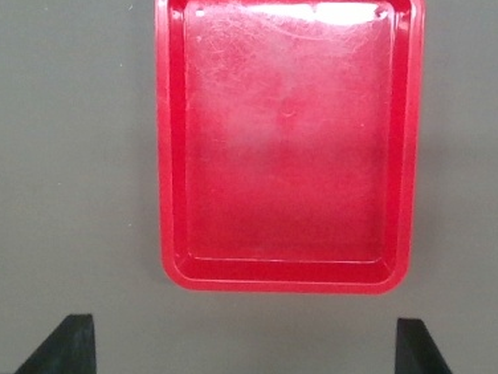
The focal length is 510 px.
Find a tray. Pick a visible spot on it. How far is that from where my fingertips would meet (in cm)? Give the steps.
Where the fingertips would meet: pixel (250, 329), depth ~ 16.4 cm
Tray: pixel (290, 68), depth ~ 53.5 cm
Ahead = object depth - fingertip depth = 53.5 - 16.4 = 37.1 cm
Right of the fingertips ~ 1.7 cm
Down from the fingertips ~ -13.7 cm
Straight-line distance = sqrt(ahead**2 + right**2 + down**2) = sqrt(37.1**2 + 1.7**2 + (-13.7)**2) = 39.6 cm
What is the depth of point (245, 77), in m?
0.54
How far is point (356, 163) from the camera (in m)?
0.55
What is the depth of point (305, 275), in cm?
55.4
